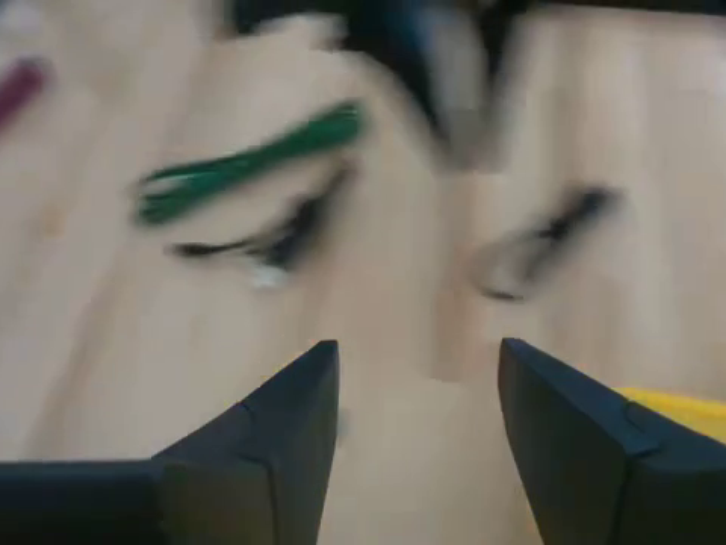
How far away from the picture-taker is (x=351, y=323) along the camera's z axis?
11.31 inches

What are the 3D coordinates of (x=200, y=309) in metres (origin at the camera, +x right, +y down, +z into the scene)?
(-0.097, 0.022, 0.296)

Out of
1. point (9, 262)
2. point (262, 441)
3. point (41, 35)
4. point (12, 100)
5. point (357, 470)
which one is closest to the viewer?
point (262, 441)

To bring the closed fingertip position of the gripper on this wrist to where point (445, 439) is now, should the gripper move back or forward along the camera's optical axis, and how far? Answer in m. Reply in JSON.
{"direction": "forward", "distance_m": 0.147}

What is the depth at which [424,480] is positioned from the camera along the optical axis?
0.813 feet

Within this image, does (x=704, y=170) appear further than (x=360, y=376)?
Yes

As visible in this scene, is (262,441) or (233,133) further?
(233,133)

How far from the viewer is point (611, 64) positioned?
372mm

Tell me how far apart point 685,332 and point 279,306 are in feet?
0.780

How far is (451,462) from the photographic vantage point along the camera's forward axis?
25.1cm

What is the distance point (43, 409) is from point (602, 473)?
0.979 ft

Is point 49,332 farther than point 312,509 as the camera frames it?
Yes

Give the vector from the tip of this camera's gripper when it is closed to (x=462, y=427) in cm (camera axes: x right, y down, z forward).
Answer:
(3.9, 6.3, 14.9)

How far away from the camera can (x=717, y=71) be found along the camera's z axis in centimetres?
36.4

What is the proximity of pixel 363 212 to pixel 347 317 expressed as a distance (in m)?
0.073

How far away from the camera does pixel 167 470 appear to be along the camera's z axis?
3.5cm

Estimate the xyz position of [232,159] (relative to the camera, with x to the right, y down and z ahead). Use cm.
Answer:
(-8.6, -7.4, 32.7)

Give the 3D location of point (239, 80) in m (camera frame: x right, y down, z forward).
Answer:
(-0.095, -0.147, 0.381)

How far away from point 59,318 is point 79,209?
0.079m

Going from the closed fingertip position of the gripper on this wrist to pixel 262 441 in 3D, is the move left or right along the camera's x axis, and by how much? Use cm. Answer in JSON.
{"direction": "left", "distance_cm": 2.6}

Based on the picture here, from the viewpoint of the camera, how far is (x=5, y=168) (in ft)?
1.156

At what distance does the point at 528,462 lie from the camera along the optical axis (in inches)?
3.50

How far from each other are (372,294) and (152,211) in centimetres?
15.5

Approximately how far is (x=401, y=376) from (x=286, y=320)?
75 mm

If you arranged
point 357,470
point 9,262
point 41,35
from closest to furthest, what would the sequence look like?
1. point 357,470
2. point 9,262
3. point 41,35

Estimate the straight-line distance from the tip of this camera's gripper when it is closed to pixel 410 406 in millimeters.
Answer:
165

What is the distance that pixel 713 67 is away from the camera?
36.6cm
